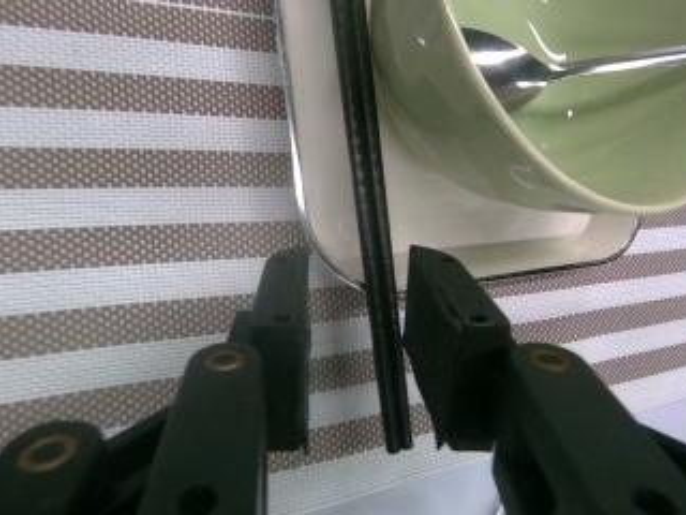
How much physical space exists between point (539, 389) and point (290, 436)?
41 millimetres

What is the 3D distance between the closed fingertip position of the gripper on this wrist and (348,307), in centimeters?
4.7

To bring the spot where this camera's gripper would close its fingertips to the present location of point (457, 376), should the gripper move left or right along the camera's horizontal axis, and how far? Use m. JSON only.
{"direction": "right", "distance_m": 0.017}

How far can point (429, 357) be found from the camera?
9.1cm

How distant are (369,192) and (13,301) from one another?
0.103 meters

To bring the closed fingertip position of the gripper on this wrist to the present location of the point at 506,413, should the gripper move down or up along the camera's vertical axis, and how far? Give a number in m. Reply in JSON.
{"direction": "down", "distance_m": 0.018}

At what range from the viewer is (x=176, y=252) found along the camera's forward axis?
5.39 inches

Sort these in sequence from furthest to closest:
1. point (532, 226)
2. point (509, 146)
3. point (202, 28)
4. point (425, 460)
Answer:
point (532, 226) → point (425, 460) → point (202, 28) → point (509, 146)

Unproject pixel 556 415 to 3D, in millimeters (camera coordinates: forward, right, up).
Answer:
(62, 28, -20)

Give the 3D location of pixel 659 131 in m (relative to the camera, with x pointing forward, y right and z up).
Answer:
(0.160, 0.104, 0.041)

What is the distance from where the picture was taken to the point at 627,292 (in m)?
0.222

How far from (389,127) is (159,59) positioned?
79 mm

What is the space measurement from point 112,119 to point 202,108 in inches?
1.05

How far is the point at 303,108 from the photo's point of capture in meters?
0.150

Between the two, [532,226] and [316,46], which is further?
[532,226]

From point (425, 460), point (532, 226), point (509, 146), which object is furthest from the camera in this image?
point (532, 226)

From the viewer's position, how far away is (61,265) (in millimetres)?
123

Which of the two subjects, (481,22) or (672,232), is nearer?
(481,22)

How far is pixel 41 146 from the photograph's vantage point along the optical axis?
0.123 metres

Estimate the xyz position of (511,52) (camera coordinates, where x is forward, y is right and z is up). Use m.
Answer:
(0.151, 0.053, 0.065)

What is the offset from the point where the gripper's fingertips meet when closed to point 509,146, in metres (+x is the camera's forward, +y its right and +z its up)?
(-0.006, 0.035, 0.033)

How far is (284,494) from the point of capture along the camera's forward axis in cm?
14.6

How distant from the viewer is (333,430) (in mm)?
155

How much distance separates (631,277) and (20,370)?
0.245m

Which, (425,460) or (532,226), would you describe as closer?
(425,460)

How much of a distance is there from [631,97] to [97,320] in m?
0.194

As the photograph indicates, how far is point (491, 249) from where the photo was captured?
7.14 inches
